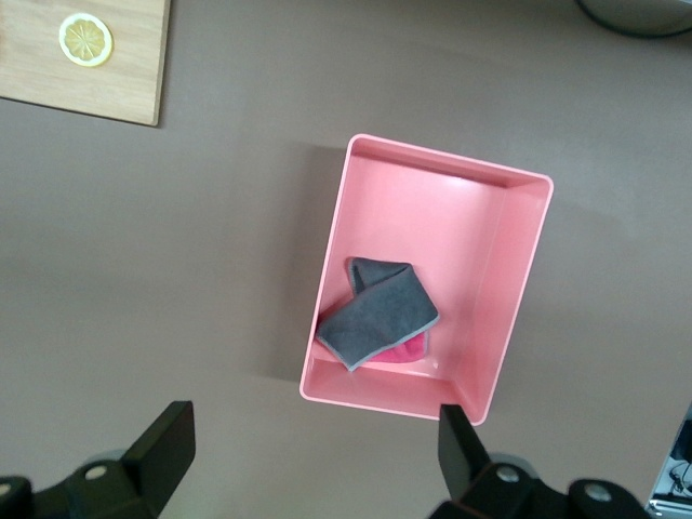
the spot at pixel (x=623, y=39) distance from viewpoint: 55 centimeters
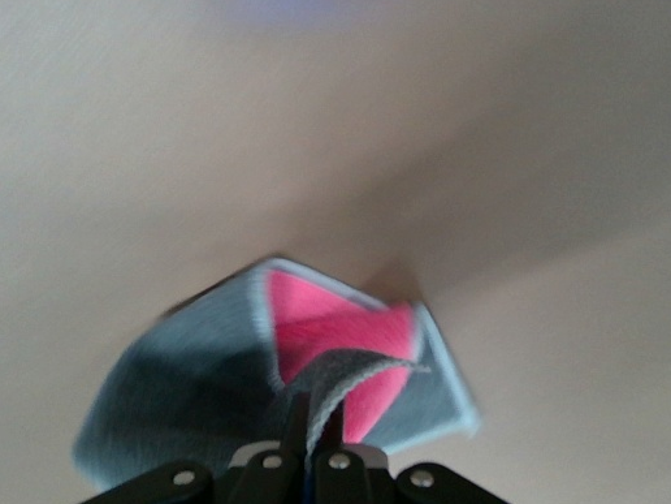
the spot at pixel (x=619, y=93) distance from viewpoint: 17 centimeters
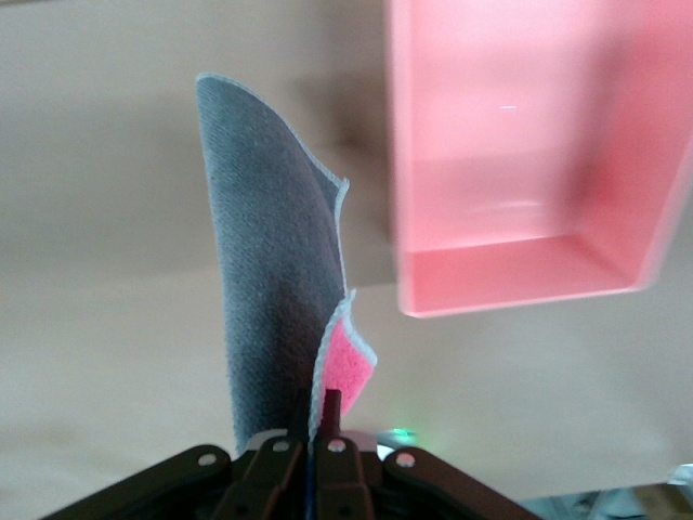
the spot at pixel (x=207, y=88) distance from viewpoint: 20 centimeters
